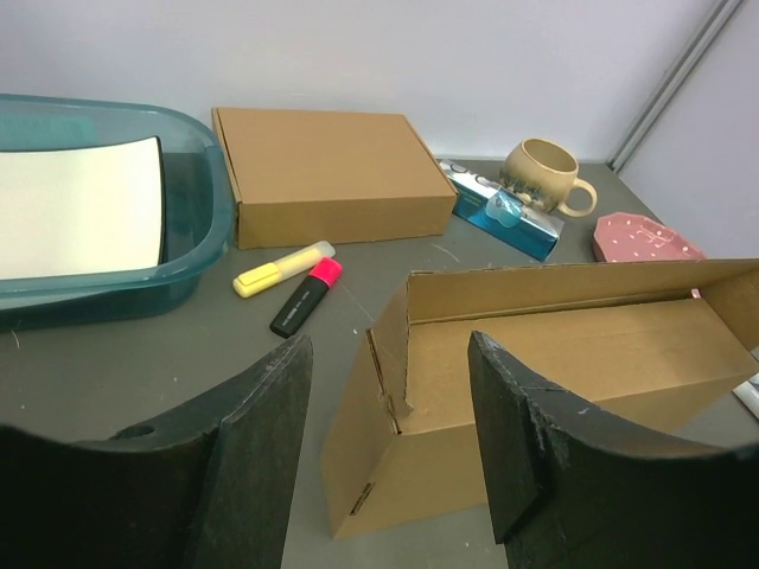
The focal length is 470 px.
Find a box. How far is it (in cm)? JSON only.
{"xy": [317, 174], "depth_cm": 51.7}
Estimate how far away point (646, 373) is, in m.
0.268
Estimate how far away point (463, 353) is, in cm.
24.5
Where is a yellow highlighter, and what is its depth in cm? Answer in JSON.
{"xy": [262, 277], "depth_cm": 45.9}
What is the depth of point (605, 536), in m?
0.059
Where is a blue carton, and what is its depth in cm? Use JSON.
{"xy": [486, 204], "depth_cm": 61.5}
